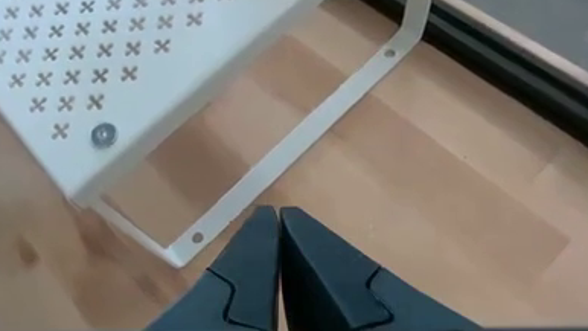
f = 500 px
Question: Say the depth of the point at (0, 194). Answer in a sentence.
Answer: It's 310 millimeters away.

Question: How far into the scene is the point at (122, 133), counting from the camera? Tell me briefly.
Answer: 165 millimeters or so.

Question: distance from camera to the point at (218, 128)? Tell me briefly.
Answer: Approximately 319 millimeters.

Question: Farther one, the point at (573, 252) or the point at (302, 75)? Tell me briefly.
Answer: The point at (302, 75).

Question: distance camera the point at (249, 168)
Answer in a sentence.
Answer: The depth is 307 millimeters.

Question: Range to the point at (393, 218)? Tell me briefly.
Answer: Depth: 290 millimeters.

